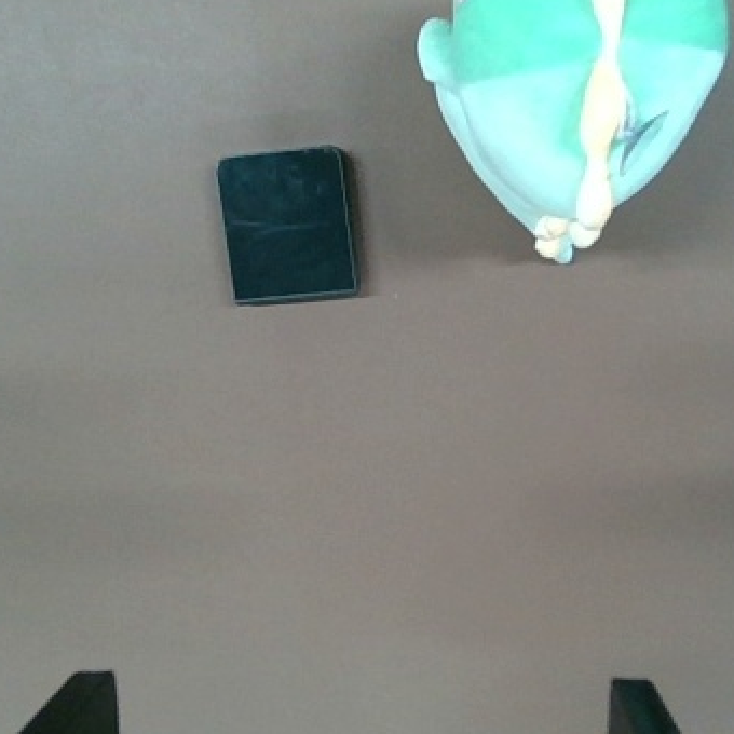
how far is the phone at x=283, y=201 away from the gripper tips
35.7 cm
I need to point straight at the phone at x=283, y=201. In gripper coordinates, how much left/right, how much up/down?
left by 6.6 cm, up by 13.2 cm
